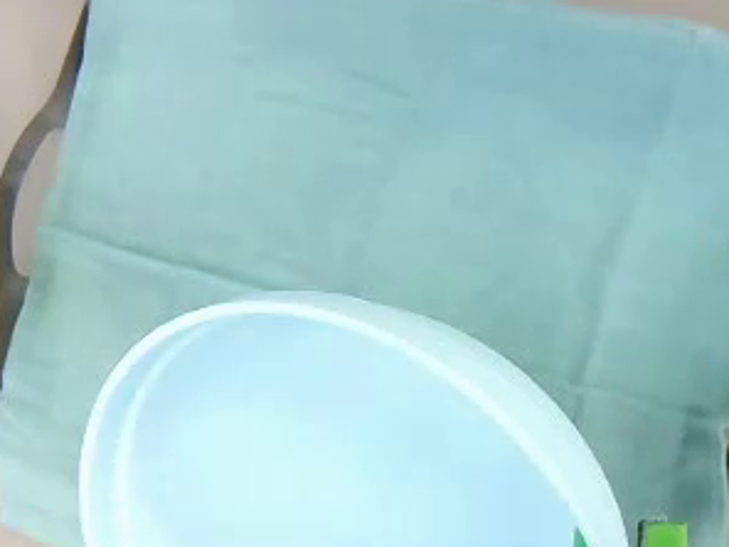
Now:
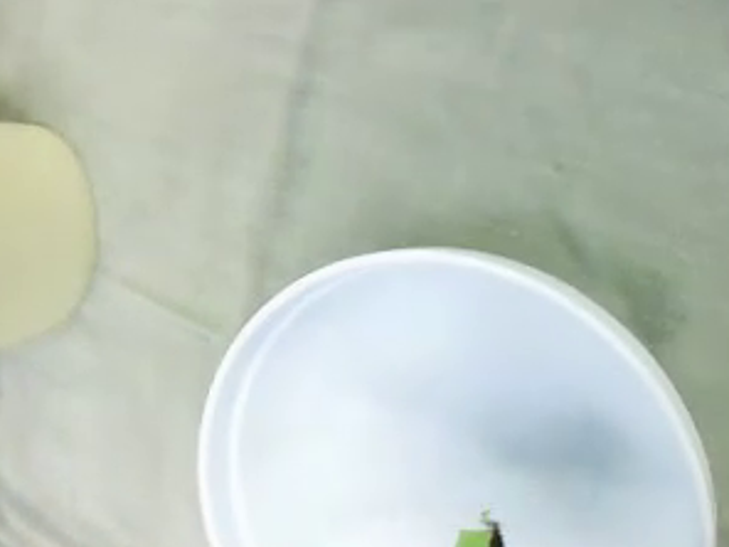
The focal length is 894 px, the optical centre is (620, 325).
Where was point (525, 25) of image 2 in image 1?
[522, 146]
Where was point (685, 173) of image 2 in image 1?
[605, 218]
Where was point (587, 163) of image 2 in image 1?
[554, 216]
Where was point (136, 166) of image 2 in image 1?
[279, 222]
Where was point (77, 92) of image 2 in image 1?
[237, 177]
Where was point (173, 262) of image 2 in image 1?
[302, 280]
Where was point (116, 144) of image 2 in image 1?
[266, 209]
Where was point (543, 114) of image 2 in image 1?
[531, 191]
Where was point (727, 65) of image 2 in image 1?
[625, 163]
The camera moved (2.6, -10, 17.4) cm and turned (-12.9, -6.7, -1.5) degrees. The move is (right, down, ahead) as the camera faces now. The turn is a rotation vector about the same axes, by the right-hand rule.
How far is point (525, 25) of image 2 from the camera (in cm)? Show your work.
Same point in image 1: (522, 146)
Lens distortion: too large to triangulate
Estimated depth ≈ 20.0 cm
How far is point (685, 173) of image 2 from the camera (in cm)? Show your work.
Same point in image 1: (605, 218)
Lens distortion: small
Without the rotation = (605, 218) rotated by (12.9, 6.7, 1.5) degrees = (718, 4)
Parallax in y = 4 - 173 = -169 px
Pixels from centre = 4 - 325 = -321 px
Depth = (focal length × move down - pixels from centre × move ahead) / parallax = (894 × (-10) - (-321) × 17.4) / (-169) = (-8940 - (-5585.4)) / (-169) = -3354.6 / (-169) = 19.8 cm
